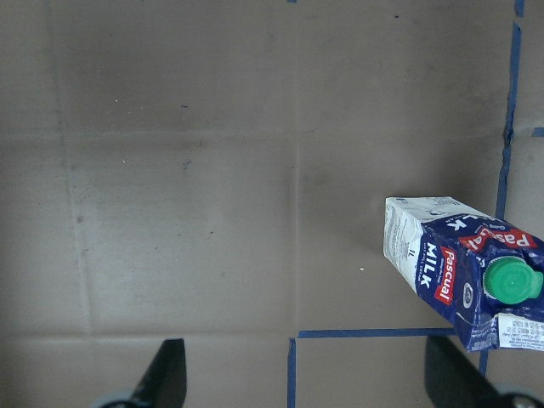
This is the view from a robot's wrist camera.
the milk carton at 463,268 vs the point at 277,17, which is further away The point at 277,17
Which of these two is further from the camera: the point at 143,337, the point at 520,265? The point at 143,337
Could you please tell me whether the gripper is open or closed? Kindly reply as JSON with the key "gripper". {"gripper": "open"}
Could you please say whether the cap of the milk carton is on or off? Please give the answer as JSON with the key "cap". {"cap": "on"}
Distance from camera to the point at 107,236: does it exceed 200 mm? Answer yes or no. Yes
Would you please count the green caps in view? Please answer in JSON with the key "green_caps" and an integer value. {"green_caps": 1}
